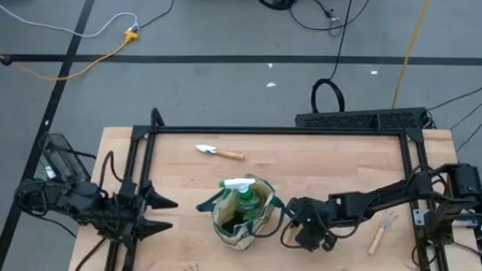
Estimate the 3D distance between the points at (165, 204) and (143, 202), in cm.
5.3
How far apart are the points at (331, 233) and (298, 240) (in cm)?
12.8
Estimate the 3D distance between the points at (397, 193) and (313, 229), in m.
0.264
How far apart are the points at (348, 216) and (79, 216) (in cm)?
71.1
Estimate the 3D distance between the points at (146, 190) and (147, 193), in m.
0.013
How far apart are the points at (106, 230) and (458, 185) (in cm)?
84.5
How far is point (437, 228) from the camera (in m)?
0.878
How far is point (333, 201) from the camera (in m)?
0.849
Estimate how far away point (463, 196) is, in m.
0.673
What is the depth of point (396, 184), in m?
0.737
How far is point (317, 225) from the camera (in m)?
0.912
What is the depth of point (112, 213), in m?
0.788
